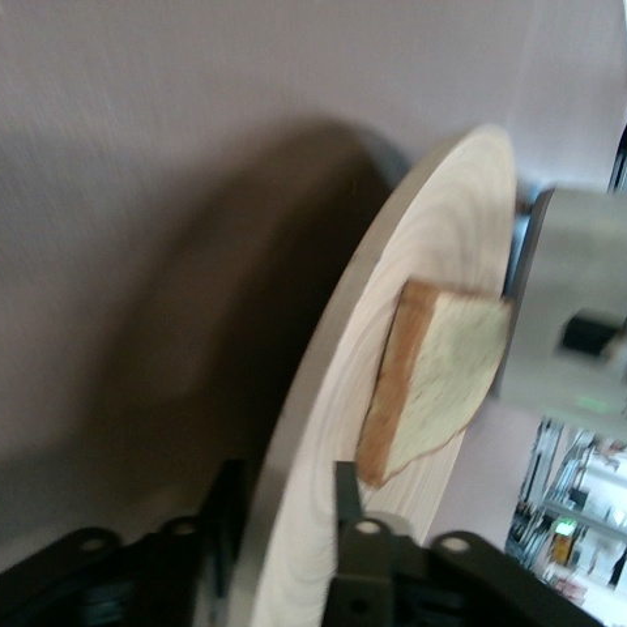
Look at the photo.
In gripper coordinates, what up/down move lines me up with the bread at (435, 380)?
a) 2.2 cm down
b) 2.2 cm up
b) 2.2 cm up
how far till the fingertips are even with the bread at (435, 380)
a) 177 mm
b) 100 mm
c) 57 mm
b) 100 mm
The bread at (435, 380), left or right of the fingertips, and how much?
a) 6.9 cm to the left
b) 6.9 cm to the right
b) 6.9 cm to the right
